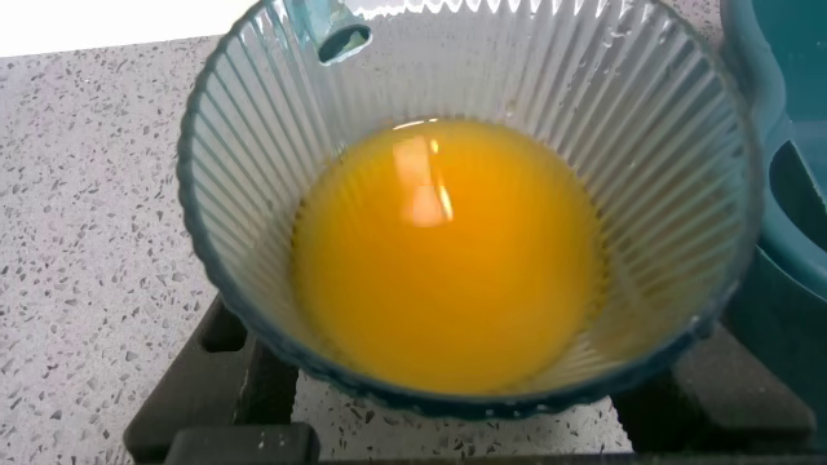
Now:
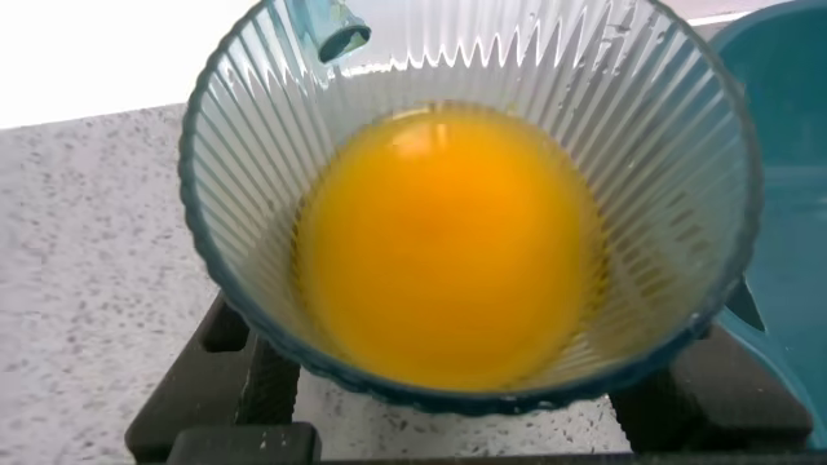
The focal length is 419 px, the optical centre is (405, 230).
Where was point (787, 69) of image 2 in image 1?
out of view
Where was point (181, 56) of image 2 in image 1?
out of view
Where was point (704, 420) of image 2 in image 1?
on the gripper
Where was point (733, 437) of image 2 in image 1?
on the gripper
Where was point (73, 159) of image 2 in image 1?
out of view
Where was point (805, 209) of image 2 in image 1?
out of view
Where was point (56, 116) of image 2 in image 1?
out of view
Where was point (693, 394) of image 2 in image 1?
on the gripper
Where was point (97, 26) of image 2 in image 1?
out of view
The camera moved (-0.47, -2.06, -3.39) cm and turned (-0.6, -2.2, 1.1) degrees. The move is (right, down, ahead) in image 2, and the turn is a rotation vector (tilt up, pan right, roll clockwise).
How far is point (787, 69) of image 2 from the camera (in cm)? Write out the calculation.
In image 1: out of view, so can't triangulate
Estimated depth ≈ 16.8 cm
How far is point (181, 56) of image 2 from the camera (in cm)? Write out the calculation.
In image 1: out of view, so can't triangulate
Estimated depth ≈ 24.7 cm
